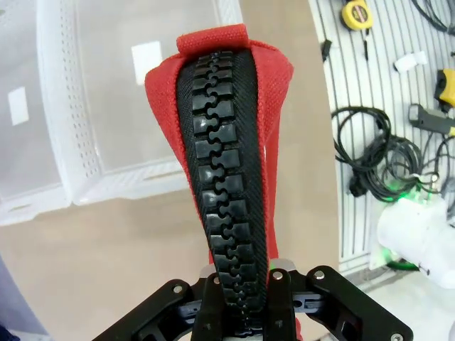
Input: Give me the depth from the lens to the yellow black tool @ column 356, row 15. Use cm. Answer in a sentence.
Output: The estimated depth of the yellow black tool @ column 356, row 15 from the camera is 37.9 cm.
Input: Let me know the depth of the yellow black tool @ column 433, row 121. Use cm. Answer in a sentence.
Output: Looking through the camera, the yellow black tool @ column 433, row 121 is about 44.0 cm away.
